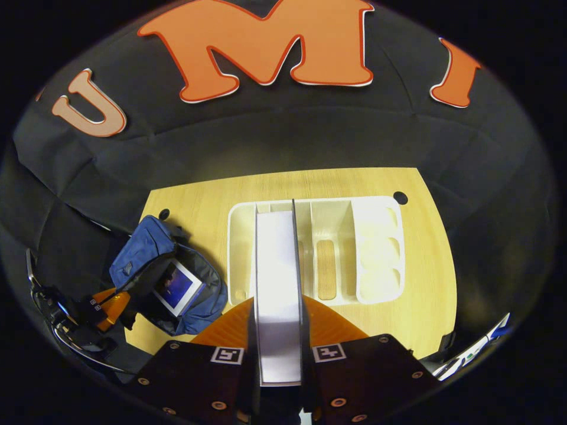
Operator: What's the 3D distance point column 162, row 164 to the bookshelf seen at column 376, row 248?
A. 648 millimeters B. 347 millimeters C. 186 millimeters D. 1210 millimeters
Robot: A. 648 millimeters
Operator: Could you estimate how far the bench seen at column 429, row 260 is from the camera?
A. 272 millimeters B. 168 millimeters C. 441 millimeters D. 104 millimeters
Robot: C. 441 millimeters
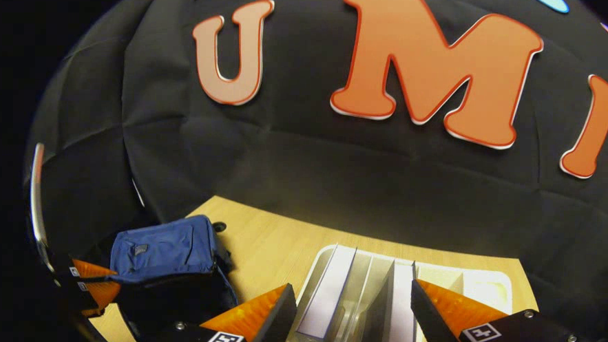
Operator: What's the 3D distance point column 410, row 280 to the darker book seen at column 388, row 321?
A. 41 millimeters B. 77 millimeters C. 21 millimeters D. 145 millimeters
Robot: B. 77 millimeters
Operator: Could you estimate how far the pale-edged book seen at column 328, row 304 is from the camera?
A. 356 millimeters B. 194 millimeters
Robot: B. 194 millimeters
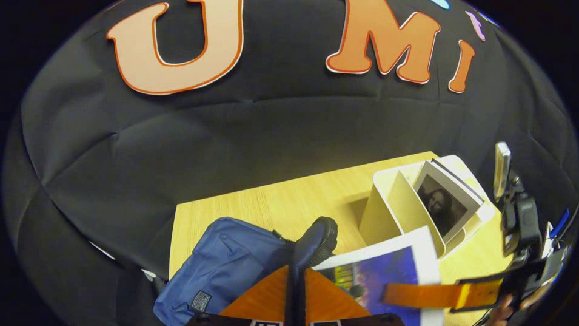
Operator: What's the 3D distance the wooden table seen at column 279, row 203 to the blue schoolbag seen at column 224, row 263?
A. 303 millimeters B. 474 millimeters C. 742 millimeters
Robot: A. 303 millimeters
Operator: Could you estimate how far the blue schoolbag seen at column 224, row 263 is from the camera?
A. 106 millimeters B. 541 millimeters C. 183 millimeters D. 315 millimeters
Robot: D. 315 millimeters
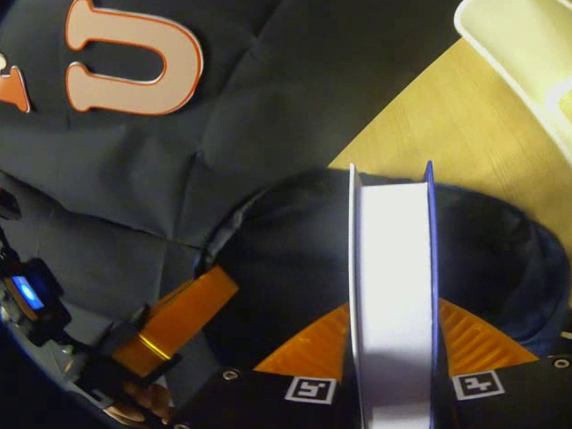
Operator: What's the 3D distance point column 315, row 63 to the book seen at column 392, row 297?
A. 1646 millimeters B. 497 millimeters C. 905 millimeters
Robot: B. 497 millimeters
Operator: Could you estimate how far the book seen at column 392, row 297 is from the camera?
A. 222 millimeters B. 113 millimeters
Robot: B. 113 millimeters
